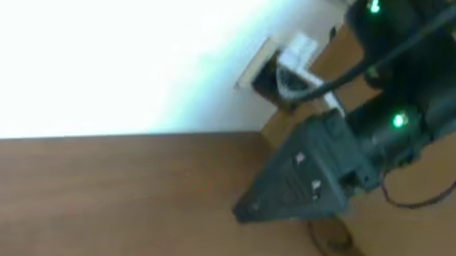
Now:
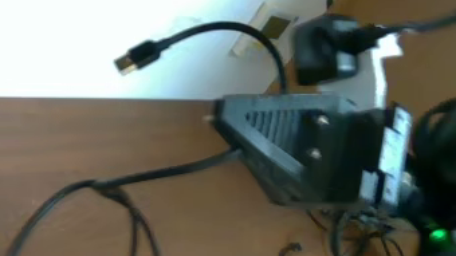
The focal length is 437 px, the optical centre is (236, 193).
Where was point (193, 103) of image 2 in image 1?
[200, 136]
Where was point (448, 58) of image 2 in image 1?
hidden
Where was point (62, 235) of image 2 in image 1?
out of view
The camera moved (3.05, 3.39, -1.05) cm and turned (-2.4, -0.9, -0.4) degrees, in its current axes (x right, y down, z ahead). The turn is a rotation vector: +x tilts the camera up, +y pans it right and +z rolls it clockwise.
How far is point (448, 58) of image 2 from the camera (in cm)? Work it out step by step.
In image 1: hidden, so can't triangulate
Depth ~ 87.9 cm
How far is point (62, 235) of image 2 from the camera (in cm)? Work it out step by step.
In image 1: out of view, so can't triangulate
Depth ~ 56.6 cm
